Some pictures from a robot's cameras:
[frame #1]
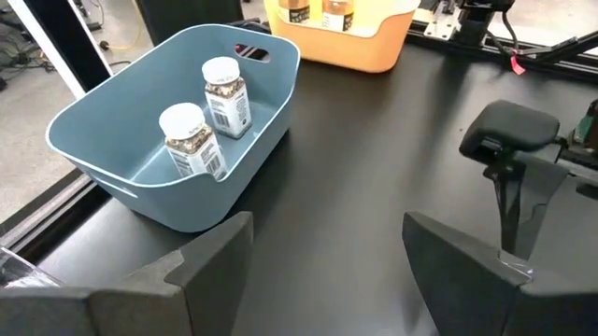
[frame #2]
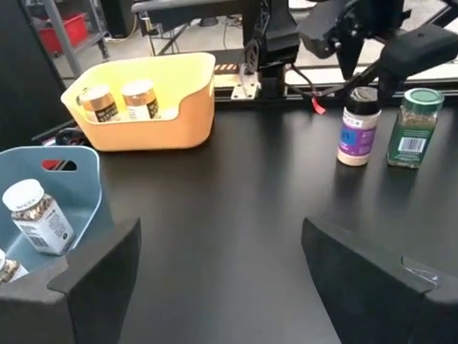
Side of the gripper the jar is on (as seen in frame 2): left
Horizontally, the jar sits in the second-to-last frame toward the left.
